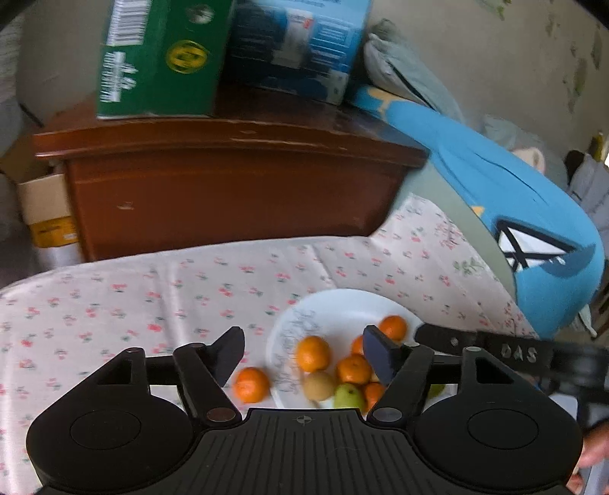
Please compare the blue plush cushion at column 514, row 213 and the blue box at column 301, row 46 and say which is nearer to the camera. the blue plush cushion
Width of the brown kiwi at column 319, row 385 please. 0.028 metres
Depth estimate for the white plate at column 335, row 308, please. 0.311 metres
